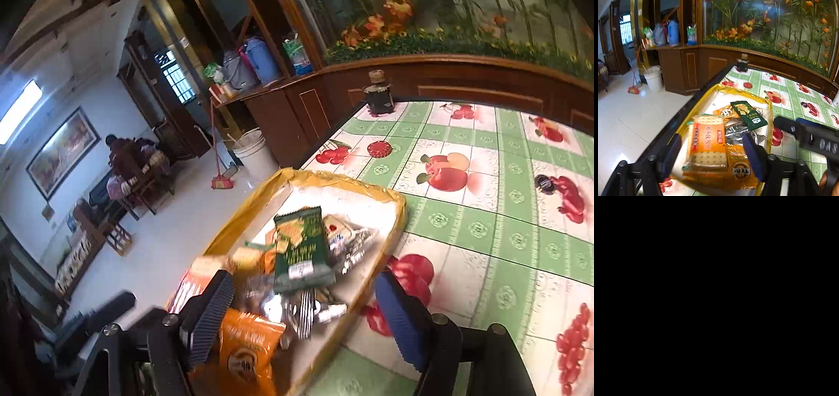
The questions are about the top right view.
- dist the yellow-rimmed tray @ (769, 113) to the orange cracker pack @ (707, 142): 203 millimeters
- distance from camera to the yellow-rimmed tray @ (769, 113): 285 millimeters
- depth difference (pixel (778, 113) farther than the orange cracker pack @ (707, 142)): 173 millimeters
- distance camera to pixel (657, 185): 42 millimeters
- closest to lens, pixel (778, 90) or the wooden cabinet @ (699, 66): pixel (778, 90)
